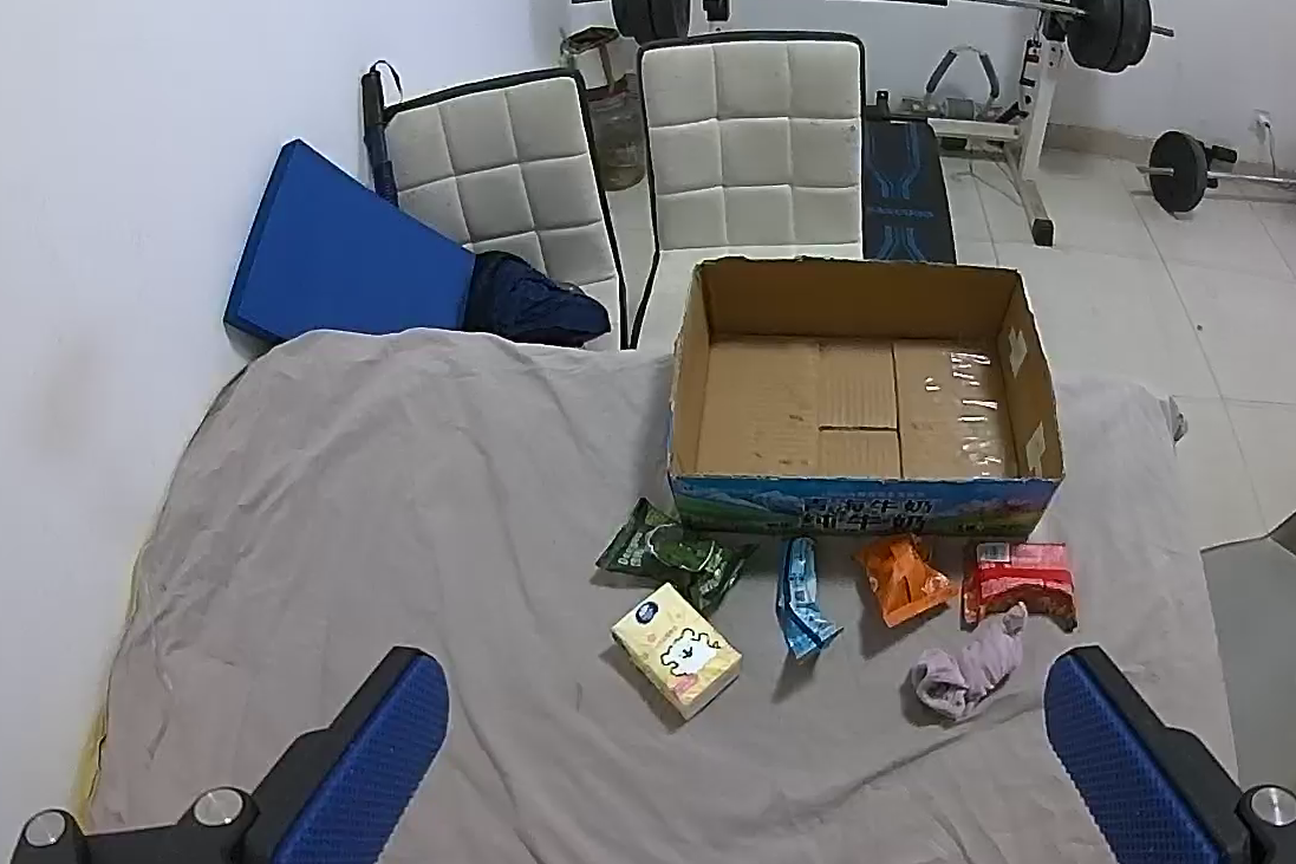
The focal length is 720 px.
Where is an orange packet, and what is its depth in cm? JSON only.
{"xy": [903, 578], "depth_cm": 57.5}
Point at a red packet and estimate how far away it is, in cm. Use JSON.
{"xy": [1021, 582], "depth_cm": 57.9}
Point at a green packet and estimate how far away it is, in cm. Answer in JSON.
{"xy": [672, 554], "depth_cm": 62.4}
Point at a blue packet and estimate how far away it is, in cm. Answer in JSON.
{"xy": [802, 596], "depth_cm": 60.0}
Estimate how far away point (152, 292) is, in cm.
65.3
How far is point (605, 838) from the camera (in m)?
0.487
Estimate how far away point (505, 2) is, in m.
1.476
